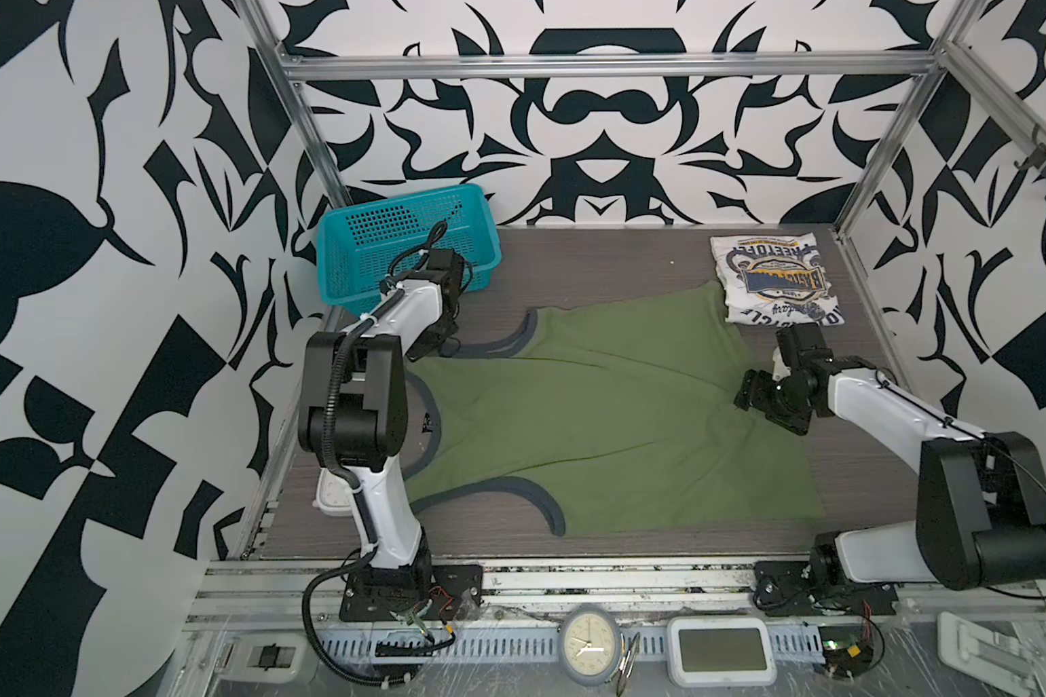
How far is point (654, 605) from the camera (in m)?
0.74
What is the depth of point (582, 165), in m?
1.16
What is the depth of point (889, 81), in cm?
101.1
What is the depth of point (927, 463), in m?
0.47
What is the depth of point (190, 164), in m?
0.75
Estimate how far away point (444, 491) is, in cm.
84.2
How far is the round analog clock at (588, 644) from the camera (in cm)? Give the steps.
Real size ≈ 8.4 cm
Endpoints: (556, 644), (620, 644)
Size in pixels = 620 - 556 = 64 px
Focal length ≈ 510 px
Distance from the camera = focal length * real size / size in pixels = 510 * 8.4 / 64 = 66.9 cm
